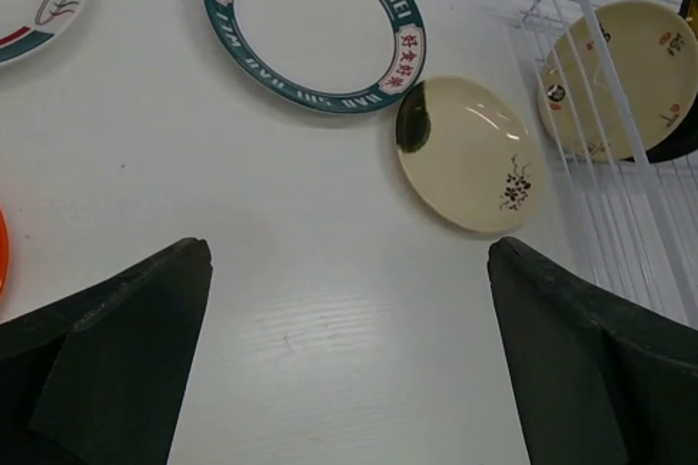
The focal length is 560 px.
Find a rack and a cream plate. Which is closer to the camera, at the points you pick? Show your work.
Rack: pixel (690, 236), depth ≈ 60.1 cm
Cream plate: pixel (471, 158), depth ≈ 50.2 cm
Depths: 50.2 < 60.1
Closer: cream plate
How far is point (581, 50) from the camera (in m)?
0.55
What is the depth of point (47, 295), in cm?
32.0
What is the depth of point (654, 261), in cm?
56.0
